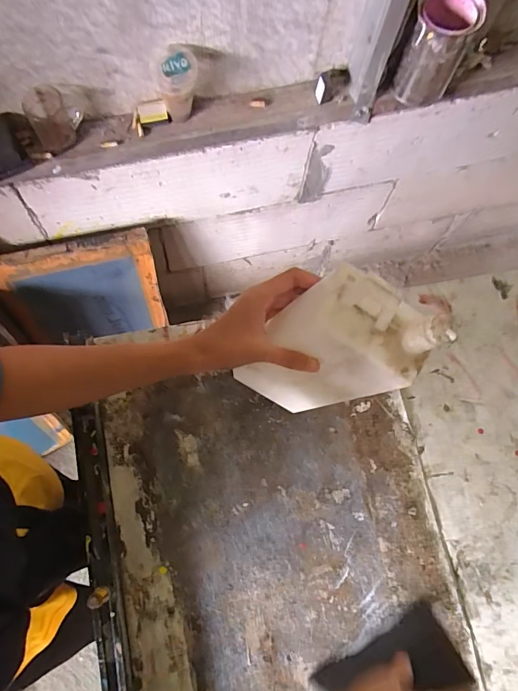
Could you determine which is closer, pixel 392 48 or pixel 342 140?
pixel 392 48

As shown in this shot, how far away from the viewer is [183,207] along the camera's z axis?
996 millimetres

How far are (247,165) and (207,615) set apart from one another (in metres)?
0.848

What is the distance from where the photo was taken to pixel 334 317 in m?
0.320

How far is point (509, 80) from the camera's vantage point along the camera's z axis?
3.175 feet

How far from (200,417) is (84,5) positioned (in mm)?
639

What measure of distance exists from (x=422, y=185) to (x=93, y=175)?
0.815 metres

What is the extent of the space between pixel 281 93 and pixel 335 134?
13.6 centimetres

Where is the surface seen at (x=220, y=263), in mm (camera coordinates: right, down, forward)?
(-123, -218, 1243)

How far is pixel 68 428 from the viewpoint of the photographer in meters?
1.164

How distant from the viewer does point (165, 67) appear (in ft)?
2.474

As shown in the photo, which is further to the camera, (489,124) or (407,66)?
(489,124)

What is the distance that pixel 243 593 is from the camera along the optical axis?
1.402 feet

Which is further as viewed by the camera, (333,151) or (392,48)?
(333,151)

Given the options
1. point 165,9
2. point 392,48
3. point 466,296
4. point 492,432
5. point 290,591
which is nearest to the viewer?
point 290,591

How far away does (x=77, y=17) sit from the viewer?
68.5 cm

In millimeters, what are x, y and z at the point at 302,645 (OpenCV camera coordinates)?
(46, 330, 413)

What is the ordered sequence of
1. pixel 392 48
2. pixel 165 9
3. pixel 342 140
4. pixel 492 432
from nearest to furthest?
pixel 492 432
pixel 165 9
pixel 392 48
pixel 342 140

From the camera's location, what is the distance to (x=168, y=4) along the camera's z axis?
28.04 inches

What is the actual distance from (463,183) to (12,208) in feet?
3.637

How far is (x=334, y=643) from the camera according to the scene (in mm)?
416

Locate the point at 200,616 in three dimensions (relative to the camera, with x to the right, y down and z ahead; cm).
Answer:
(-6.6, 30.3, 41.4)

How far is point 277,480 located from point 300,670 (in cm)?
20.3
